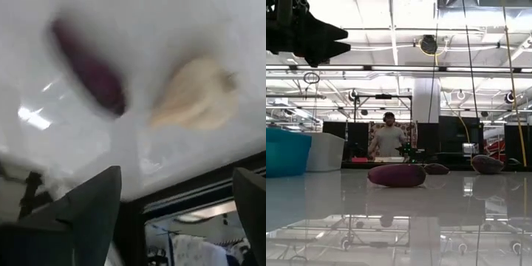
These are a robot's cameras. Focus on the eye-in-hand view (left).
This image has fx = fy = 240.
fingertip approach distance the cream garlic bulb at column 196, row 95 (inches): 1.1
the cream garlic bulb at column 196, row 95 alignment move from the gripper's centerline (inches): 0.4 right, then 1.2 up
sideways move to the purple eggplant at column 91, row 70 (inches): 1.8 left
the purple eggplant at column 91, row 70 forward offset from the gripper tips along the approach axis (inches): 1.5
